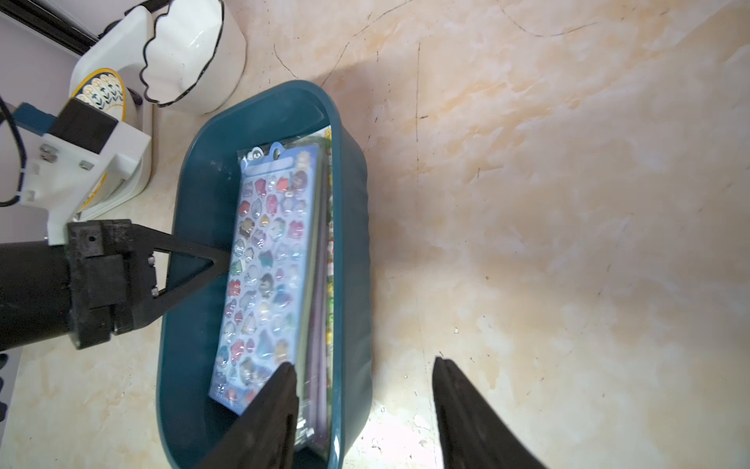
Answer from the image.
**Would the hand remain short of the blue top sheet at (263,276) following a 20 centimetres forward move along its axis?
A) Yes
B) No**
B) No

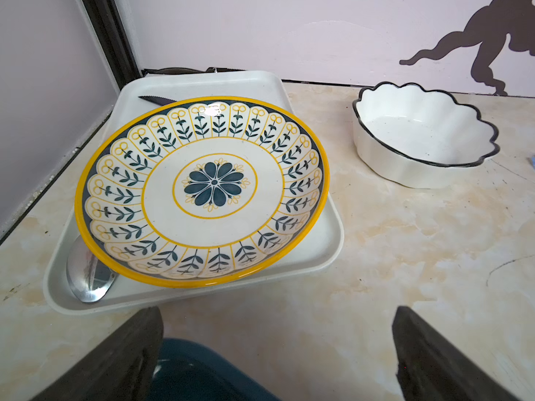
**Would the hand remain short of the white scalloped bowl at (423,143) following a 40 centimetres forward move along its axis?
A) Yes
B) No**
B) No

